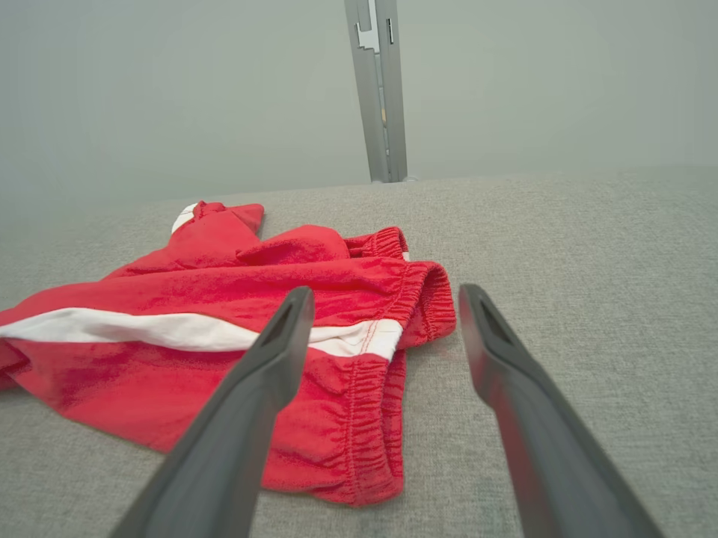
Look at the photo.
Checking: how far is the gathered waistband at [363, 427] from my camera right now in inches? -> 6.1 in.
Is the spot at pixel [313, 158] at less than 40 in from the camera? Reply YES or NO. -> YES.
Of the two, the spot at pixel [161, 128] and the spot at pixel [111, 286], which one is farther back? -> The spot at pixel [161, 128].
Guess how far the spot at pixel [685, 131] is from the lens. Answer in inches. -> 23.3 in.
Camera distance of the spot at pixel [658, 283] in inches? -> 9.0 in.
